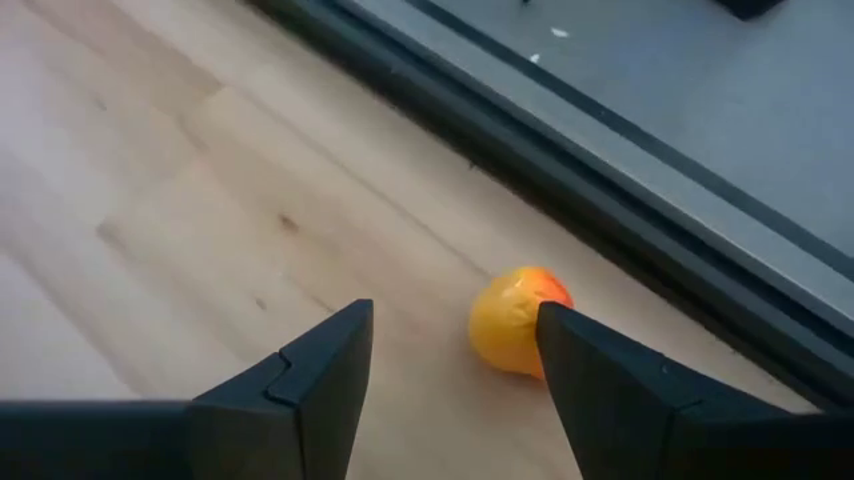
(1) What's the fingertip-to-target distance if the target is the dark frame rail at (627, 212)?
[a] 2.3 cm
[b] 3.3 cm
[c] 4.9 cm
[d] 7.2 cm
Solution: [d] 7.2 cm
